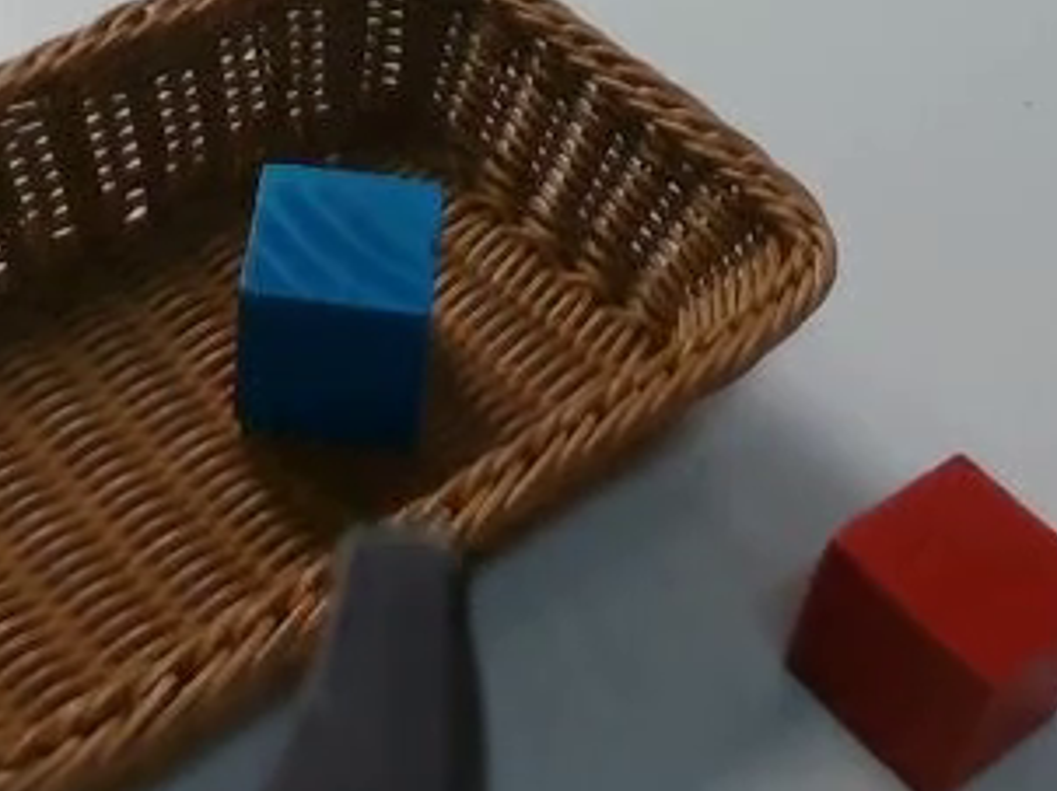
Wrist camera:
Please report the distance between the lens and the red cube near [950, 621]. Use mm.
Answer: 488 mm.
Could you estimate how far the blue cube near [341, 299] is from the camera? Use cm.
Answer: 53.2 cm.
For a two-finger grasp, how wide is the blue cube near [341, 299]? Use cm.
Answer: 4.7 cm.
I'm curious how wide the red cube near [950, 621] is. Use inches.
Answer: 2.7 in.
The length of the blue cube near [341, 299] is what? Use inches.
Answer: 2.8 in.
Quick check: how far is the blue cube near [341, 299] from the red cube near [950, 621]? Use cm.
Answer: 15.9 cm.
